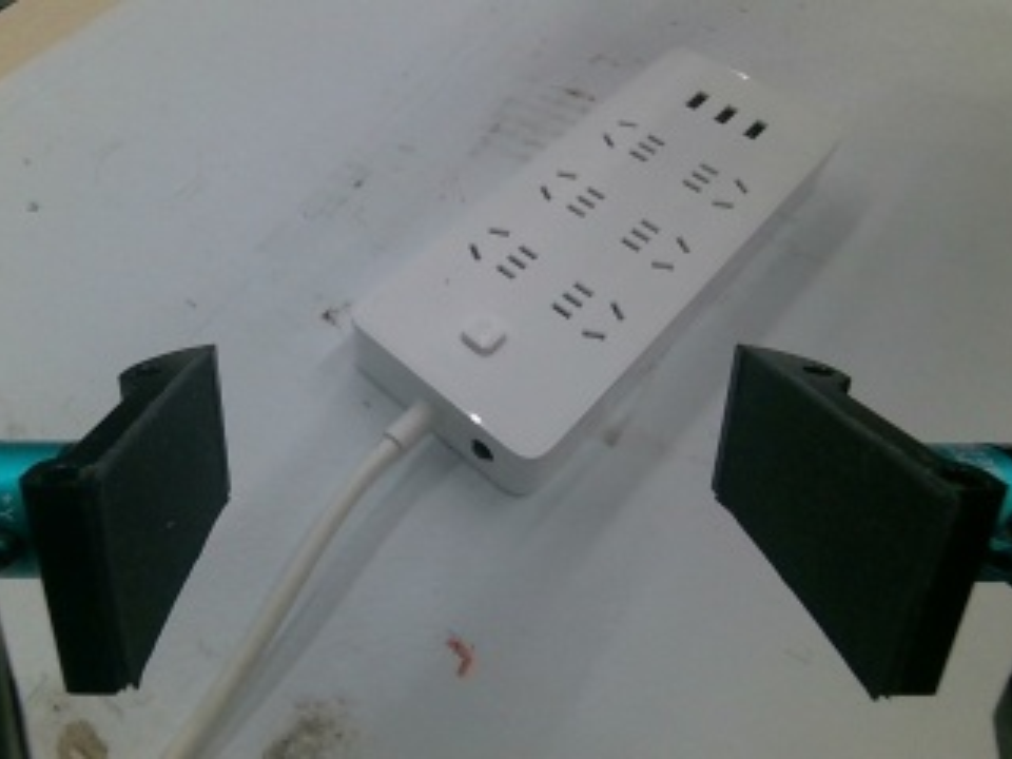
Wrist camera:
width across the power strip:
8.8 cm.
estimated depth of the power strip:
23.9 cm.
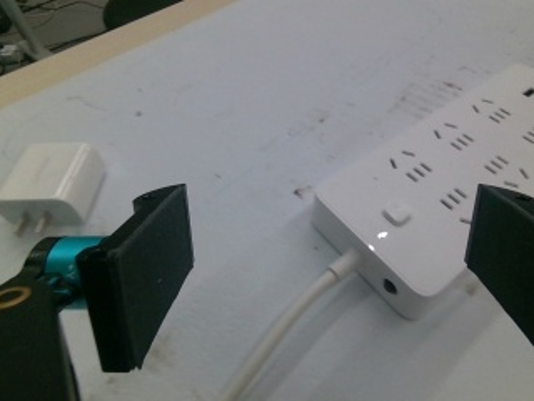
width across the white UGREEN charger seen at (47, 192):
5.2 cm.
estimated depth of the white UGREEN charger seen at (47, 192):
20.9 cm.
